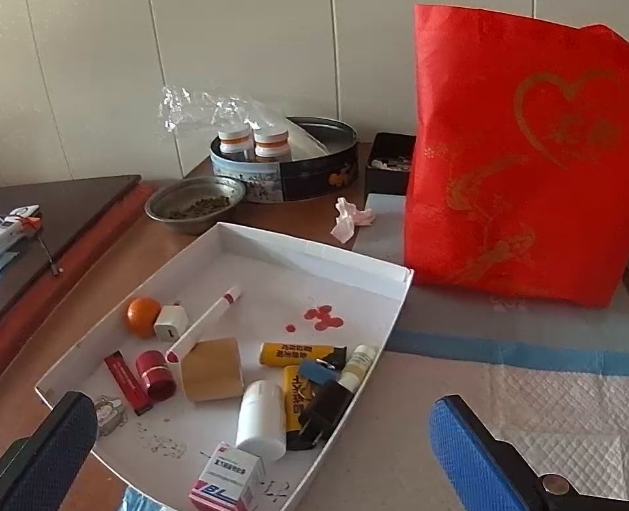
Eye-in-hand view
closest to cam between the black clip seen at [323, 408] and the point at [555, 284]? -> black clip seen at [323, 408]
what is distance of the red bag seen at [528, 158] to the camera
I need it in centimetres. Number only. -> 32.0
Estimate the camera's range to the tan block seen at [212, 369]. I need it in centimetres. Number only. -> 30.3
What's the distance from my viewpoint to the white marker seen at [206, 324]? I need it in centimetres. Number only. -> 34.5
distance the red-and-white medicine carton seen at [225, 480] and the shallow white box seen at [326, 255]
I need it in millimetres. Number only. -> 271
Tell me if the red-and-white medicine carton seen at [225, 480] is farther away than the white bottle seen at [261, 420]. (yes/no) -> No
